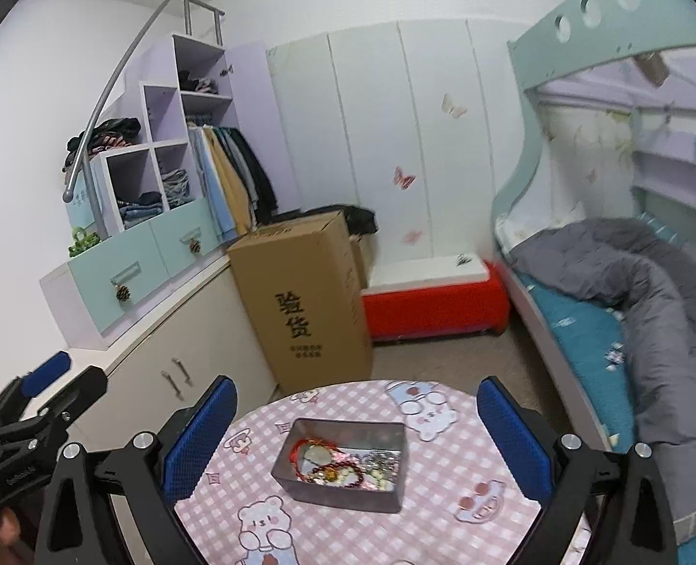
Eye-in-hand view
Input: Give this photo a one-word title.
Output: Bedroom
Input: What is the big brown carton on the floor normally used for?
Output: It is used for packing, storing or shipping goods.
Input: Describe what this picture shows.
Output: A robot or hand-held gripper with blue pads is over a table with a pink checked cloth and a gray tray of trinkets, in a bedroom with a bed, cabinets and a large cardboard box.
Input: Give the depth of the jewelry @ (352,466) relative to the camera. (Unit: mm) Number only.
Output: 322
